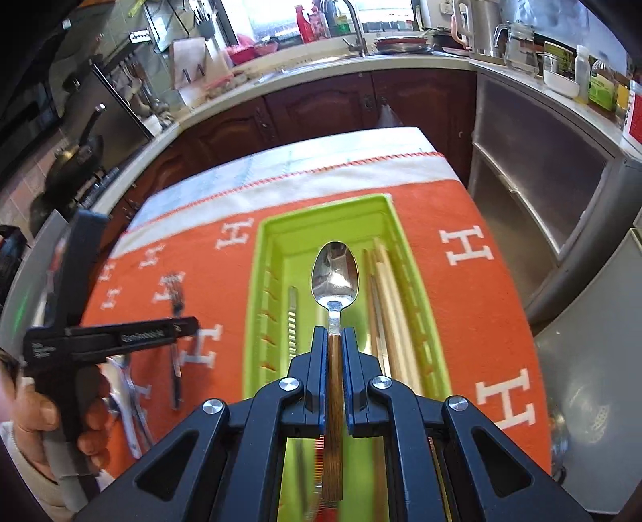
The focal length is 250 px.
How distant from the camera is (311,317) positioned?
0.664 ft

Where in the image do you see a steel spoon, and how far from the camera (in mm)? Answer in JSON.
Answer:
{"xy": [335, 273], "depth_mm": 151}

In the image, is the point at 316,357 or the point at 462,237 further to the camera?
the point at 462,237

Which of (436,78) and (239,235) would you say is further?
(436,78)

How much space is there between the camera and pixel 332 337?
0.118 m

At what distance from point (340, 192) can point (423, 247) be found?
5.16 inches

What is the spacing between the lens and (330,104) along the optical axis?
2.267ft

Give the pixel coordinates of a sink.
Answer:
(361, 56)

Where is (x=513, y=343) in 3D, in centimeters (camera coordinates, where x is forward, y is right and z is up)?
(14.9, 14.3, -5.3)

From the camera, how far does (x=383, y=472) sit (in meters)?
0.120

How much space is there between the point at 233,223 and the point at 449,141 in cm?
88.0

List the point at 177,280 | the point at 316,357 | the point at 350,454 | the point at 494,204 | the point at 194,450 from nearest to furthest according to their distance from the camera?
the point at 194,450 → the point at 316,357 → the point at 350,454 → the point at 177,280 → the point at 494,204

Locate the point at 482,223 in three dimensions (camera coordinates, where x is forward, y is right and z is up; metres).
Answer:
(0.222, 0.160, 0.055)

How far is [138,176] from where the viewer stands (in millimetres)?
520

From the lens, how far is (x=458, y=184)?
265mm

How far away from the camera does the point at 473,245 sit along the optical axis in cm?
20.9

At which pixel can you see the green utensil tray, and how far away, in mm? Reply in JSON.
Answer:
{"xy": [277, 229], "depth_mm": 223}

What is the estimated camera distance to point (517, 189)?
522 millimetres

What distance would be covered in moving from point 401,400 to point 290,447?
0.122 m

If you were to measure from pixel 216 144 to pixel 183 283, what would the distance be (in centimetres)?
76.9
